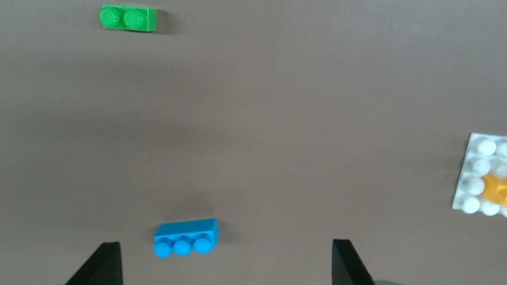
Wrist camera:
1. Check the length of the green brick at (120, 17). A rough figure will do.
3 inches
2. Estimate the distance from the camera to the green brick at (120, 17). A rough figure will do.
19 inches
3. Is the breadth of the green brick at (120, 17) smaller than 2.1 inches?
Yes
